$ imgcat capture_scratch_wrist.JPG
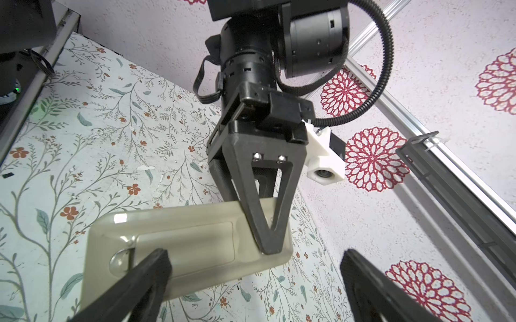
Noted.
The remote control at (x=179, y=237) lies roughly 46 mm from the fingertips.
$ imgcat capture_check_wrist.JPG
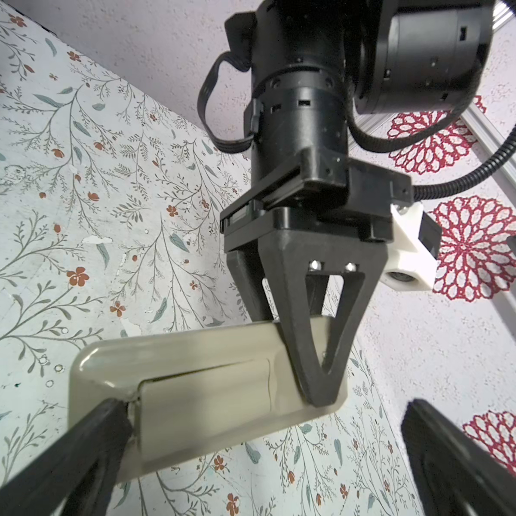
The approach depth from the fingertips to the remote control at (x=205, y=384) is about 15 mm.
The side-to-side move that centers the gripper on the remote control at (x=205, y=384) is 22 mm left.
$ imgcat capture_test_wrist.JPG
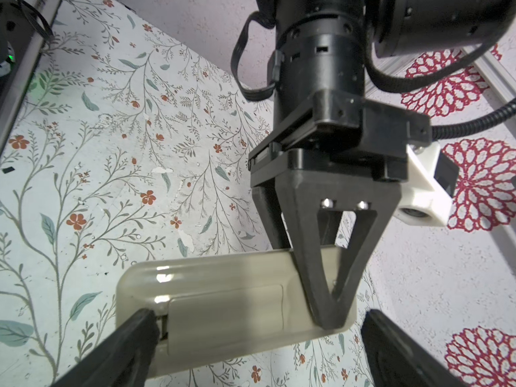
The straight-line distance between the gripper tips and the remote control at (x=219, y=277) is 27 mm.
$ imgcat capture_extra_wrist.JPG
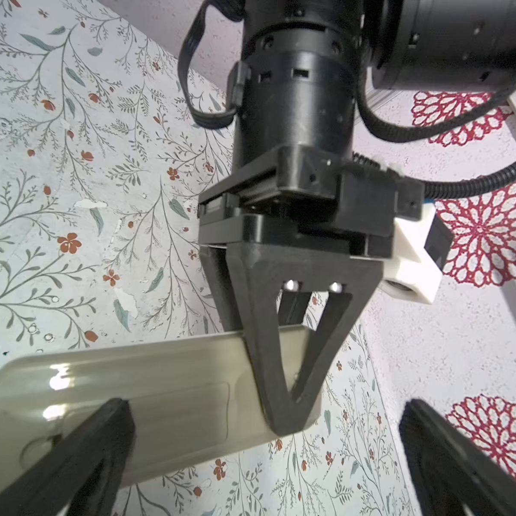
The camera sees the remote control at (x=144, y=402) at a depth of 102 mm.
